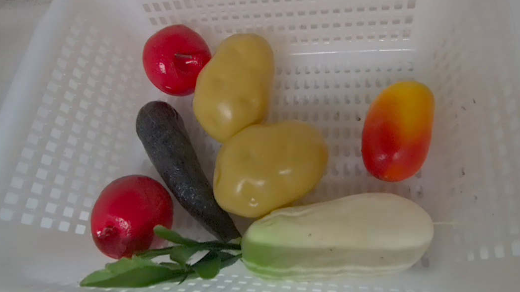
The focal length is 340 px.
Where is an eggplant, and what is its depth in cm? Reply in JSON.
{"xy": [160, 127], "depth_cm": 28.7}
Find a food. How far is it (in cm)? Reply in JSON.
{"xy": [273, 161], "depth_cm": 23.9}
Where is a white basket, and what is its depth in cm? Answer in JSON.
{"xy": [389, 1], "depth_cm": 28.6}
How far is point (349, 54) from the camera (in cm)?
32.6
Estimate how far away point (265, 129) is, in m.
0.256
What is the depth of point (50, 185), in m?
0.256
